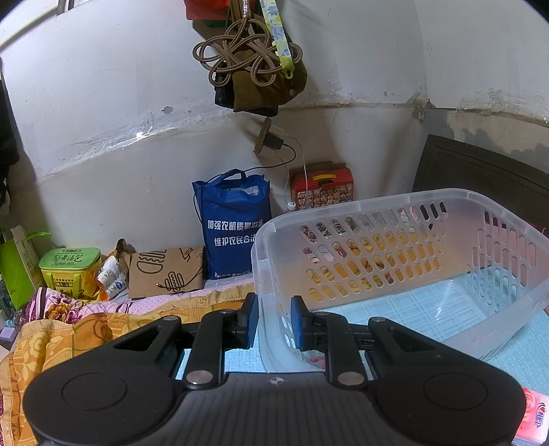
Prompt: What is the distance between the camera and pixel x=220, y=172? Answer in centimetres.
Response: roughly 91 centimetres

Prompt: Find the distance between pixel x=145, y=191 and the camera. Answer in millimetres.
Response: roughly 853 millimetres

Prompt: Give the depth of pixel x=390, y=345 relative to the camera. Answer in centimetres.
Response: roughly 7 centimetres

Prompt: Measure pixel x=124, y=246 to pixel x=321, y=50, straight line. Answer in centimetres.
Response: roughly 111 centimetres

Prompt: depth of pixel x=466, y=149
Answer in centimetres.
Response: roughly 83 centimetres

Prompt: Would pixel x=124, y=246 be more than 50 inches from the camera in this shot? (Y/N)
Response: N

